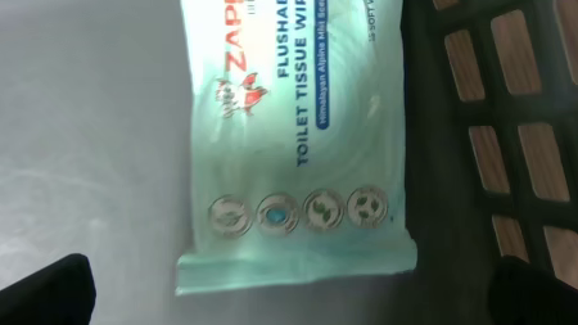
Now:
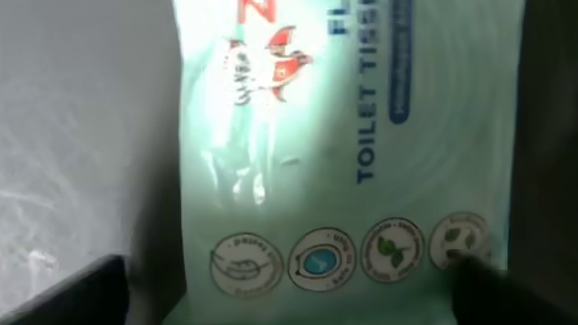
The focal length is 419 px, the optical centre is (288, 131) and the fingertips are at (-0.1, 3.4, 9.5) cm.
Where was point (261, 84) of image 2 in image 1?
[238, 105]
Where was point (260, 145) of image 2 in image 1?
[238, 142]
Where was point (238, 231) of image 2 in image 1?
[225, 194]
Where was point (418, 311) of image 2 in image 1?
[343, 253]
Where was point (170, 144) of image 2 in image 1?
[186, 150]
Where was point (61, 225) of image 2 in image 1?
[113, 203]
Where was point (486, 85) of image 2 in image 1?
[380, 107]
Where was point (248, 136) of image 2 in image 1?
[231, 136]
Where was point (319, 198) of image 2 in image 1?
[274, 174]
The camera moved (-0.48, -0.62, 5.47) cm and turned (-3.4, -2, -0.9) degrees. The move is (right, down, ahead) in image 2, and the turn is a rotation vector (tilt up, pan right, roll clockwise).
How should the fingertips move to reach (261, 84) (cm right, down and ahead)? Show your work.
In image 1: (238, 105)
Lens distortion: small
Corrected for the turn = (238, 105) rotated by (3.4, 2, 0.9) degrees = (253, 79)
Disparity in x = 253 - 261 = -8 px, too small to triangulate
Estimated depth ≈ 8.0 cm
Right of the camera = (x - centre x) * depth / focal length = (261 - 288) * 8.0 / 419 = -0.5 cm
Down from the camera = (y - centre y) * depth / focal length = (84 - 131) * 8.0 / 419 = -0.9 cm
From the fingertips = (right, down, depth) - fingertips = (-0.5, -0.9, 8.0) - (-0.1, 3.4, 9.5) = (-0.4, -4.3, -1.5) cm
Between the fingers? no
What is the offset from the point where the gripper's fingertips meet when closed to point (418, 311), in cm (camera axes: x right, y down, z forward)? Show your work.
In image 1: (343, 253)
Lens distortion: small
Corrected for the turn = (343, 253) rotated by (3.4, 2, 0.9) degrees = (355, 228)
Disparity in y = 228 - 311 = -83 px
Pixels from centre = 228 - 131 = 97 px
Depth = (focal length * move down - pixels from centre * move ahead) / disparity = (419 * (-0.62) - 97 * 5.47) / (-83) = (-259.78 - 530.59) / (-83) = -790.37 / (-83) = 9.5 cm
Right of the camera = (x - centre x) * depth / focal length = (418 - 288) * 9.5 / 419 = 2.9 cm
Down from the camera = (y - centre y) * depth / focal length = (311 - 131) * 9.5 / 419 = 4.1 cm
From the fingertips = (right, down, depth) - fingertips = (2.9, 4.1, 9.5) - (-0.1, 3.4, 9.5) = (3.0, 0.7, 0.0) cm
Between the fingers? maybe
